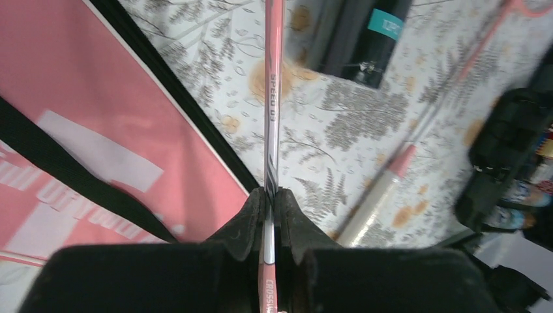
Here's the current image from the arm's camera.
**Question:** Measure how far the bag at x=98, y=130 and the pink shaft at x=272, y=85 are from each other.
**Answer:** around 5.5 inches

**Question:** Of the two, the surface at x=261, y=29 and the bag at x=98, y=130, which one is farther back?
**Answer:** the surface at x=261, y=29

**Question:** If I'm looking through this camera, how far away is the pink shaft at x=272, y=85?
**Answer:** around 4.3 inches

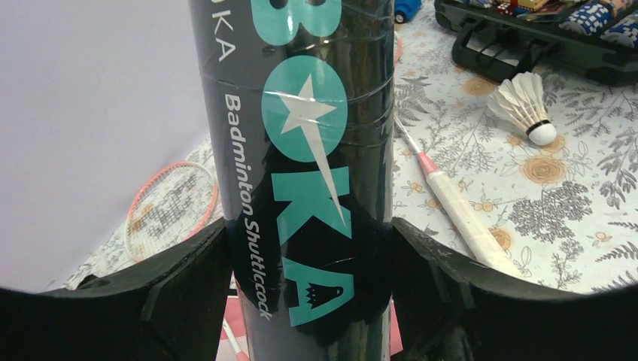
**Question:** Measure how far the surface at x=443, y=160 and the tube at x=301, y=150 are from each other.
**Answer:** around 14.8 inches

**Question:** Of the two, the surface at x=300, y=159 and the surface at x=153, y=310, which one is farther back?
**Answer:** the surface at x=300, y=159

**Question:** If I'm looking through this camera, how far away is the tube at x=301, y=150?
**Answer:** around 3.7 inches

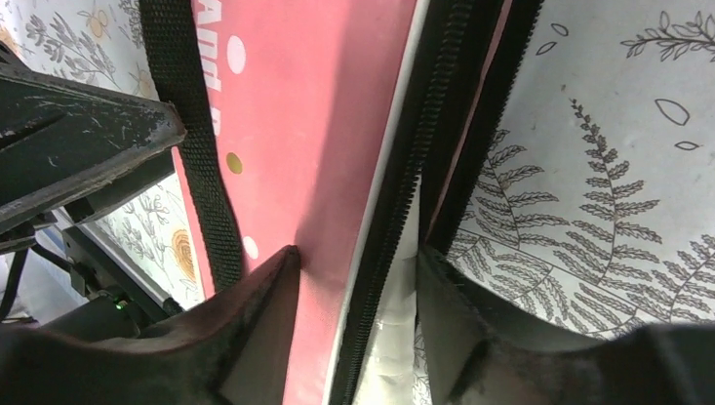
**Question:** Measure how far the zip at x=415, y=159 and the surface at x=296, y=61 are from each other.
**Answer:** around 1.7 inches

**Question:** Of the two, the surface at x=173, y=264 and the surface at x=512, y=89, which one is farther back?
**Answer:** the surface at x=173, y=264

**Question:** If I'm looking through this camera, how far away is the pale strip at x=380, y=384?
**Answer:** around 5.7 inches

